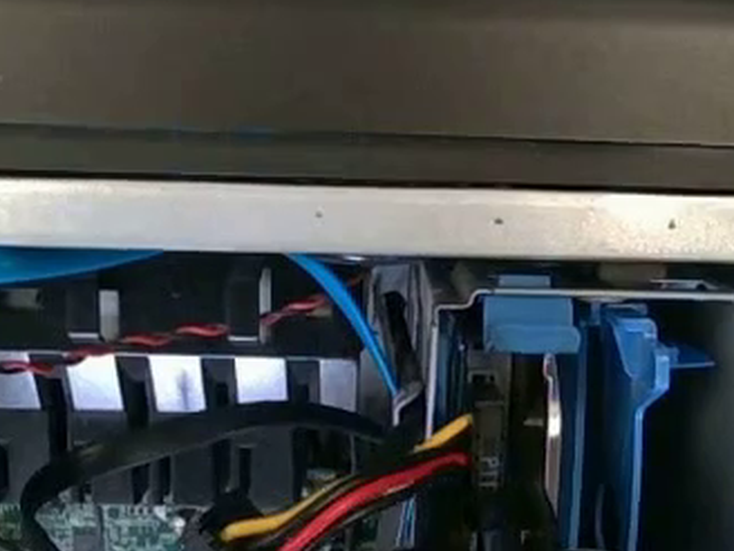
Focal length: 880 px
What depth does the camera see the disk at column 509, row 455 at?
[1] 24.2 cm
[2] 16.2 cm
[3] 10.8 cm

[2] 16.2 cm

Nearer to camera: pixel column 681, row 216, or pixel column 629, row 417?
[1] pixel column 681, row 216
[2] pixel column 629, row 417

[1] pixel column 681, row 216

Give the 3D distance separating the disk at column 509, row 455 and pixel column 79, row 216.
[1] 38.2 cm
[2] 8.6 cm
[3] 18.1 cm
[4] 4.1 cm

[2] 8.6 cm

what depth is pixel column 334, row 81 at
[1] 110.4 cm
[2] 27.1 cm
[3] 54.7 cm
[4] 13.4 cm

[4] 13.4 cm

